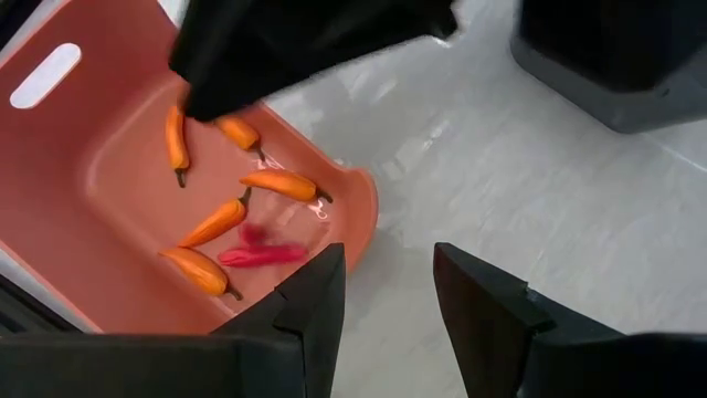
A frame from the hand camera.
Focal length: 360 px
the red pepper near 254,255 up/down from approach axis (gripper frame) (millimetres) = 63 down
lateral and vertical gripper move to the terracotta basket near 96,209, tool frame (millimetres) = 193 left, 34 down
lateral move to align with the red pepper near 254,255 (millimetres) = 80 left
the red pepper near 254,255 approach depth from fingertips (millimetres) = 122
